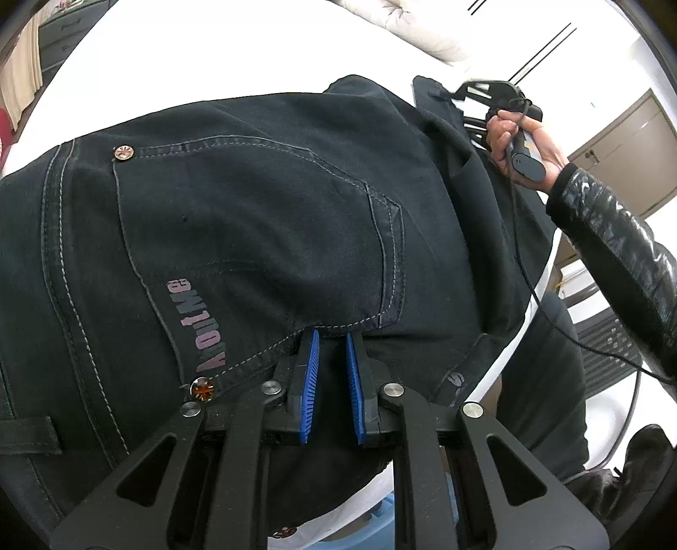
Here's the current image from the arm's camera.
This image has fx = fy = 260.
How much distance lies between the spot at (388, 420) and the spot at (369, 396), point to point, in cm? 1.2
Depth of the spot at (369, 396) from the viewer, in cm? 8.0
How far does the spot at (260, 406) lie from the point of view of this shot, in cm? 7.0
Can you measure the spot at (252, 405) to the spot at (234, 346), in cm? 5.6
